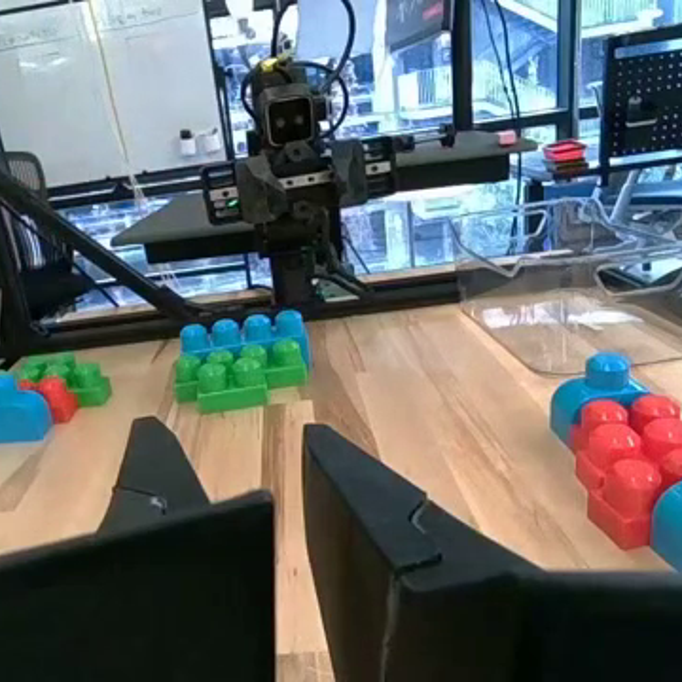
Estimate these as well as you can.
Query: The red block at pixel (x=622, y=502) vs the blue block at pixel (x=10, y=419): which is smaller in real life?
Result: the red block
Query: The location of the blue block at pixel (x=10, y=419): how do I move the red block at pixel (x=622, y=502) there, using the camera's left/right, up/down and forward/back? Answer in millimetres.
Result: 413 millimeters to the left, 17 millimeters up, 222 millimeters forward
